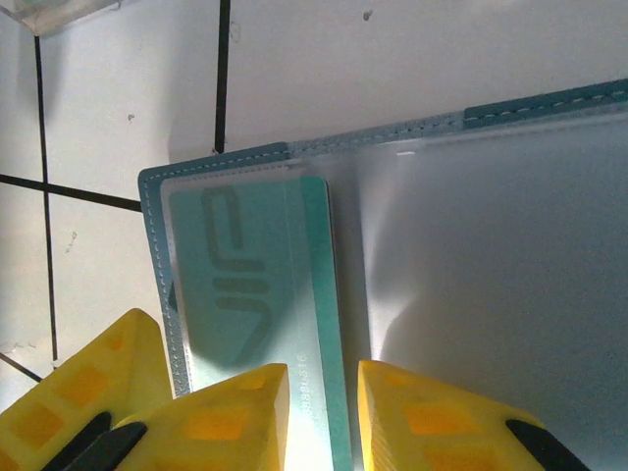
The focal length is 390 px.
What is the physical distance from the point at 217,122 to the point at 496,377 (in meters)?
0.101

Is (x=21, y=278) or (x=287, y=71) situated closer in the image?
(x=287, y=71)

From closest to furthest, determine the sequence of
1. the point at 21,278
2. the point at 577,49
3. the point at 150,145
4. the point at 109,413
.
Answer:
the point at 577,49
the point at 109,413
the point at 150,145
the point at 21,278

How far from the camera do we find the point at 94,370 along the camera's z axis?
10.3 cm

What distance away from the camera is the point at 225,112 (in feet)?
0.378

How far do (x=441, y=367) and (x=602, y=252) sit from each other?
0.041m

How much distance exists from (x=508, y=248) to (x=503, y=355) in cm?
2.3

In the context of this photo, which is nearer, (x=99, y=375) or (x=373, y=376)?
(x=373, y=376)

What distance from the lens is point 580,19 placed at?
72 millimetres

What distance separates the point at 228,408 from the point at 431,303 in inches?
1.94

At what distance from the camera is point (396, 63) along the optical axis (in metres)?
0.089

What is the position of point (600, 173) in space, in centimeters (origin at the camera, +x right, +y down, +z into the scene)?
(5.2, -1.2, 7.0)

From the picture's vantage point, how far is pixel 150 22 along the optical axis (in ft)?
0.409

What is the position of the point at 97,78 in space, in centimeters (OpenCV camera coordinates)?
(-8.0, -5.9, 14.1)

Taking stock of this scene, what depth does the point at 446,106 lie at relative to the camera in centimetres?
8.5

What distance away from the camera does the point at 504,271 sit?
8.0 cm

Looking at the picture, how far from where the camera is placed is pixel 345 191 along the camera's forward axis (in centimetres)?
9.6

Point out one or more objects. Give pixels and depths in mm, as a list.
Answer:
- teal credit card [312,274]: 95 mm
